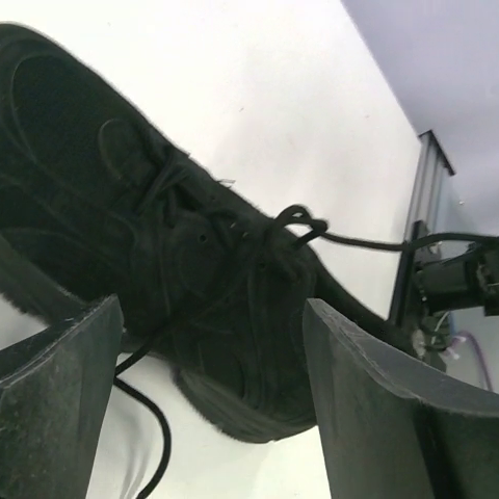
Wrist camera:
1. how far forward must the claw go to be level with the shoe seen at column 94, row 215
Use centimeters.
Approximately 4.8cm
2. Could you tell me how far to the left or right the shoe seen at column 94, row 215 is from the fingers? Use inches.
2.0in to the left
